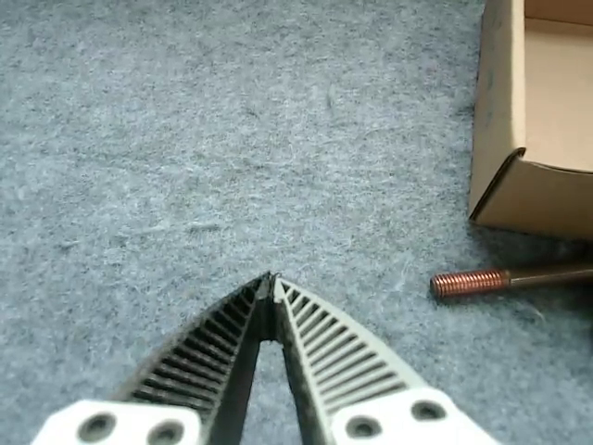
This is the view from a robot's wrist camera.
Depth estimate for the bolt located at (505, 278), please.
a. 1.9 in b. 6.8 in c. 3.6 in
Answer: b
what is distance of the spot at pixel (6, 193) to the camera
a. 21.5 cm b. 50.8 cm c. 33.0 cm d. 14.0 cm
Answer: a
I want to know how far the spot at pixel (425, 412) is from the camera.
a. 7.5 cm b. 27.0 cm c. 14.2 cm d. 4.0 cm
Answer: a
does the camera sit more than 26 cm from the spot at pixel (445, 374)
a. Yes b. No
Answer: b
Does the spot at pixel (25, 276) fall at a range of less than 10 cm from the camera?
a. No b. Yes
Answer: a
